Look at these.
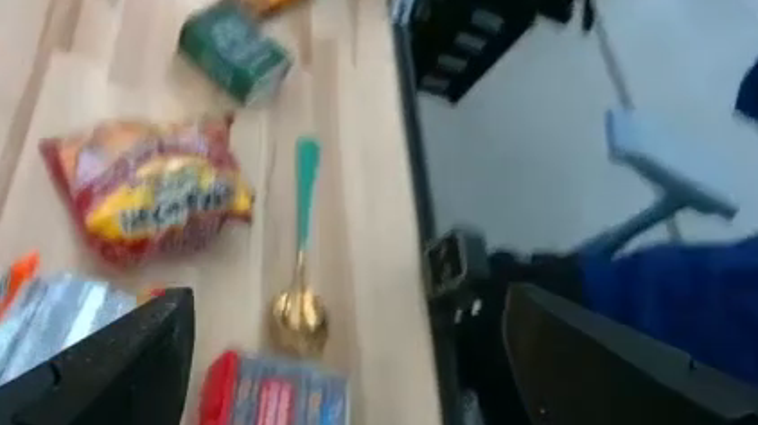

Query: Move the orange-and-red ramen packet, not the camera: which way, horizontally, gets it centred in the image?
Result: Right.
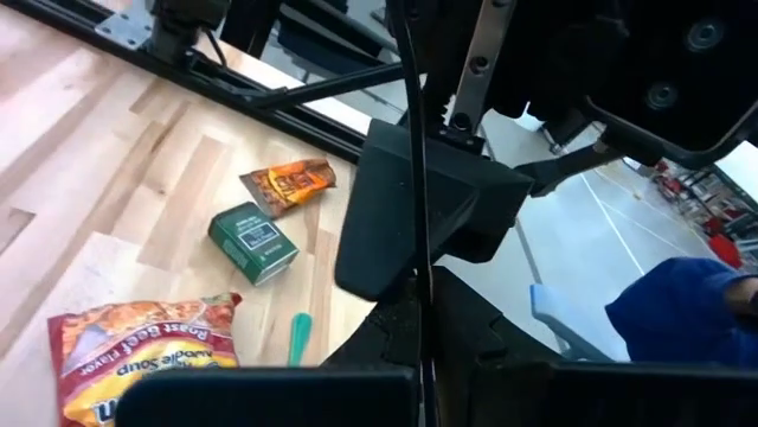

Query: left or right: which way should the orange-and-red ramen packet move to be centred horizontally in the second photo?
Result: Right.
